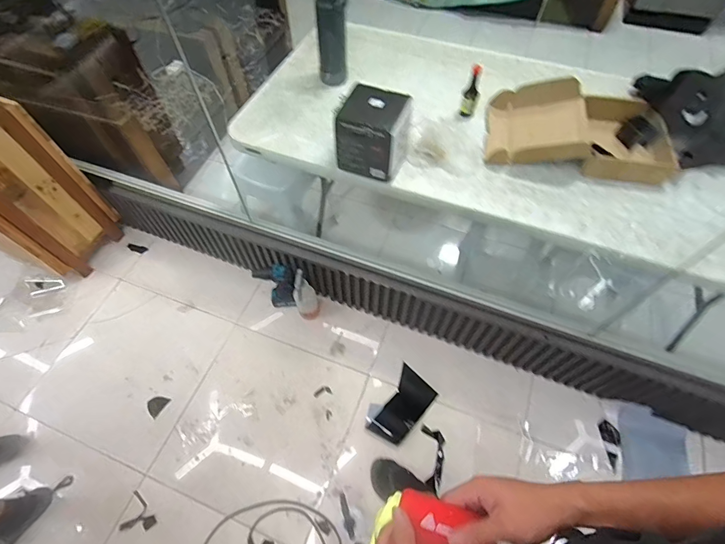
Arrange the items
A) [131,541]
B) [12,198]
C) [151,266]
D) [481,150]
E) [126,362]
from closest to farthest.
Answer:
[481,150]
[131,541]
[12,198]
[126,362]
[151,266]

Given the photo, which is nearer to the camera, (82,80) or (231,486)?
(231,486)

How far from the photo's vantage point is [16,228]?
135.6 centimetres

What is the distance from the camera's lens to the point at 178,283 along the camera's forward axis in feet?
5.51

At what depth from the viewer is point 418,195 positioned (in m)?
1.03

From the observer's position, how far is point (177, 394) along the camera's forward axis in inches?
56.66

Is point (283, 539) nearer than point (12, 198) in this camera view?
Yes

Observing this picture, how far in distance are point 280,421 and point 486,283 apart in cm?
116.5

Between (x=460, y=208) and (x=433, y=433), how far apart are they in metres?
0.84

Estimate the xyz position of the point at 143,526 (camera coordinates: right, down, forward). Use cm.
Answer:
(-70.9, 82.5, 120.8)

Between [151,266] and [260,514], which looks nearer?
[260,514]

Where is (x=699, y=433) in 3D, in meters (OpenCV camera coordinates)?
(1.163, 0.557, 1.286)

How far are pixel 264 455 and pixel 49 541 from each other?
0.71 meters

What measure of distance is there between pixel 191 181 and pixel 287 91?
1.03 m

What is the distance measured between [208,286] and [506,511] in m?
1.52

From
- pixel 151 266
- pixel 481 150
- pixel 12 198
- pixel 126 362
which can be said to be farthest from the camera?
pixel 151 266

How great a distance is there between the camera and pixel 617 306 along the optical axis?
5.348ft

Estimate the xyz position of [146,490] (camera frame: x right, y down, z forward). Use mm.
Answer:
(-738, 745, 1274)

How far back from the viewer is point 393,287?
1.34m

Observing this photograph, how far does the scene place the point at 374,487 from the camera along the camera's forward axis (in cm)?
125.8

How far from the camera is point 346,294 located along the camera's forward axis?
1.53 m

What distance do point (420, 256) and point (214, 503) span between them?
1336mm

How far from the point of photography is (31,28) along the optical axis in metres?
1.48
